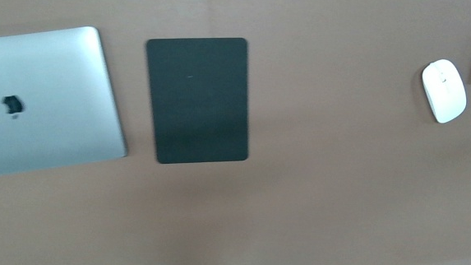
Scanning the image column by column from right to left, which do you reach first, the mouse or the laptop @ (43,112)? the mouse
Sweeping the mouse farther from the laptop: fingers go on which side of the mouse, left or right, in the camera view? left
